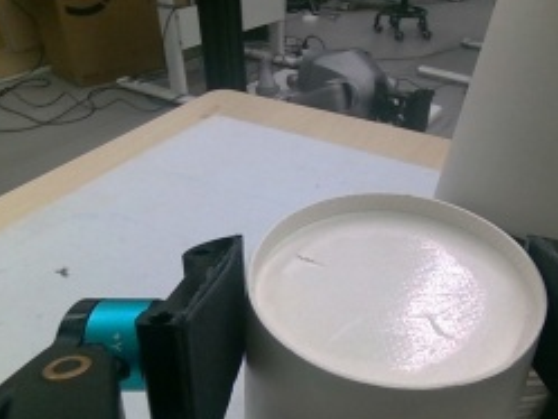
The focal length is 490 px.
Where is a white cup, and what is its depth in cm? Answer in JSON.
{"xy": [397, 290], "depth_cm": 9.1}
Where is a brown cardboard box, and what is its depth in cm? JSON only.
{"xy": [101, 39], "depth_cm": 217.2}
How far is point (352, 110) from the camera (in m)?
1.843
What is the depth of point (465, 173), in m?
0.151
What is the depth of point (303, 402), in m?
0.078
